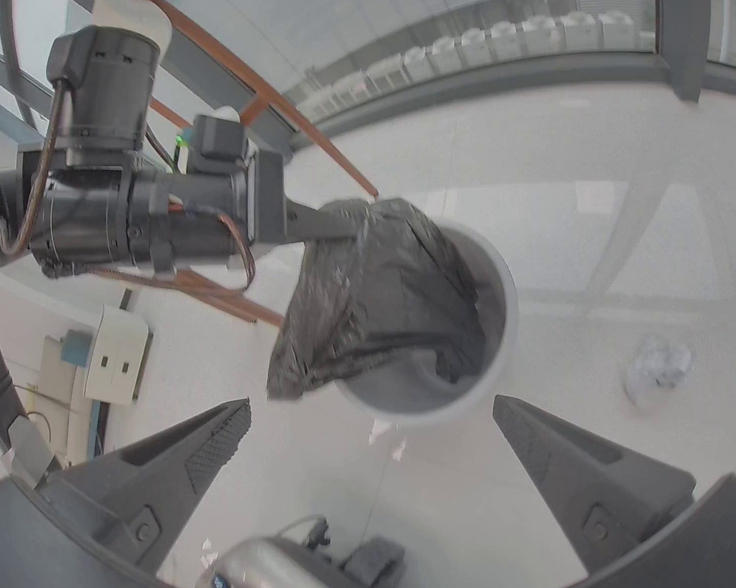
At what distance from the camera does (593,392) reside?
30.9 cm

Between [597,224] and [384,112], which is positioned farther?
[384,112]

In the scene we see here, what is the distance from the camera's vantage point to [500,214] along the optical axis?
0.491m

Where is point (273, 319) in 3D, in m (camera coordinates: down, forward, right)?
(0.048, 0.464, -0.174)

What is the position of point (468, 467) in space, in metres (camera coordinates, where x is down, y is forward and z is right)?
(0.284, 0.366, 0.161)

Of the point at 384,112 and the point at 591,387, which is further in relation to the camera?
the point at 384,112

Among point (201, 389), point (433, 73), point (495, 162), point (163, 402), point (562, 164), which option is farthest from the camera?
point (163, 402)

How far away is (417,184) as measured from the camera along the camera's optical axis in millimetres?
642

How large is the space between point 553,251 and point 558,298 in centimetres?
9.0

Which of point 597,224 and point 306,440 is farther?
point 306,440

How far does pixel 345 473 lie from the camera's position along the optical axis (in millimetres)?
462

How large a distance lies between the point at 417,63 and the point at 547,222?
674mm

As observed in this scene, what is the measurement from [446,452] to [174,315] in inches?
57.40

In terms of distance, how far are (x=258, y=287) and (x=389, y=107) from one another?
787 mm

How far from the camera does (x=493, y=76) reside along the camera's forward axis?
556 mm

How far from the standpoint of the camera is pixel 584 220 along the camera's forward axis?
15.34 inches

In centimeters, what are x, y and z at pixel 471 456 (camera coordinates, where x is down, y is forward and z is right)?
(26.7, 37.0, 16.7)

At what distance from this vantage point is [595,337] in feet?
1.094

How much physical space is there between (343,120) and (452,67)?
0.453 m

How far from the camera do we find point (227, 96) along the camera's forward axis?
792 mm

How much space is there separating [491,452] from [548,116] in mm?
756

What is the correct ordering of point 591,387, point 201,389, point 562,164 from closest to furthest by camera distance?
point 591,387 < point 562,164 < point 201,389

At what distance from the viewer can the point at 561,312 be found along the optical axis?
1.240ft
